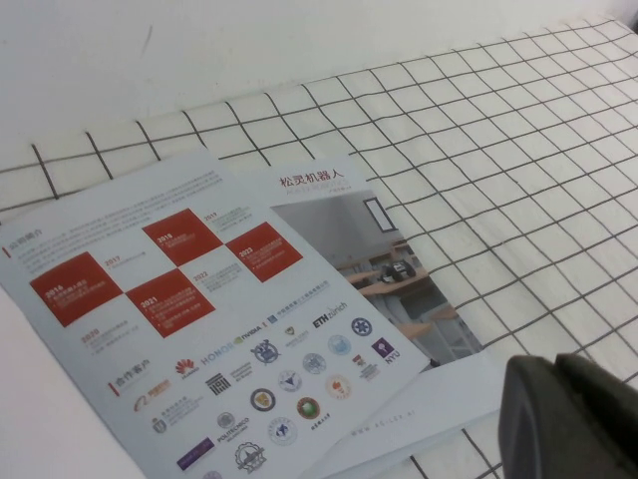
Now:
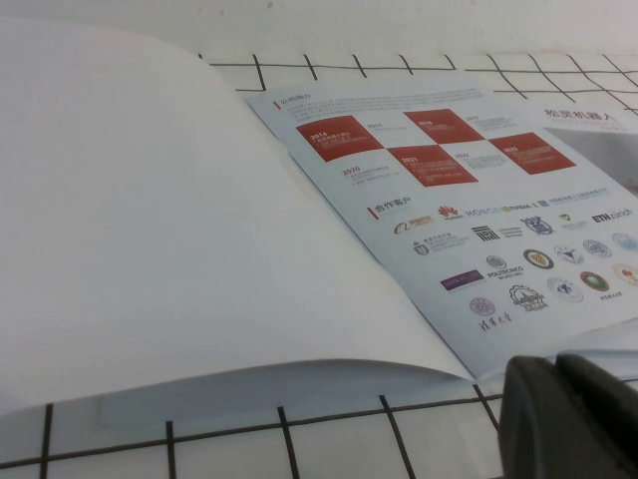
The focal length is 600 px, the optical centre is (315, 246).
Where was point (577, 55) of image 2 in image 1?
[312, 83]
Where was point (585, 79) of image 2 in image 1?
[321, 116]
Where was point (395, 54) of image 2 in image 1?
[132, 121]
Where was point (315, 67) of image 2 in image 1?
[47, 163]
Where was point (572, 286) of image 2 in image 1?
[289, 424]
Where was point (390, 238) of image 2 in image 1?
[131, 418]
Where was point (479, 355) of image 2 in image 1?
out of view
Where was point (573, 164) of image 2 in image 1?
[300, 256]
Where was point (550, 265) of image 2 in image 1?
[272, 404]
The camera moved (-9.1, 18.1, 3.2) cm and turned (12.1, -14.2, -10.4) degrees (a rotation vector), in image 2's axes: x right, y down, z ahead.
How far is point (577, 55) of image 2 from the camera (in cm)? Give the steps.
In image 1: (312, 83)
Lens distortion: small
Without the rotation = (312, 83) rotated by (-12.1, 14.2, 10.4) degrees = (479, 226)
Disparity in y = 226 - 55 = 171 px
Pixels from centre = 226 - 246 = -20 px
Depth = (focal length × move down - pixels from centre × move ahead) / disparity = (600 × 18.1 - (-20) × 3.2) / 171 = (10860 - (-64)) / 171 = 10924 / 171 = 63.9 cm
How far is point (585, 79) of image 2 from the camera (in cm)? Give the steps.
In image 1: (321, 116)
Lens distortion: small
Without the rotation = (321, 116) rotated by (-12.1, 14.2, 10.4) degrees = (484, 259)
Disparity in y = 259 - 79 = 180 px
Pixels from centre = 259 - 246 = 13 px
Depth = (focal length × move down - pixels from centre × move ahead) / disparity = (600 × 18.1 - 13 × 3.2) / 180 = (10860 - 41.6) / 180 = 10818.4 / 180 = 60.1 cm
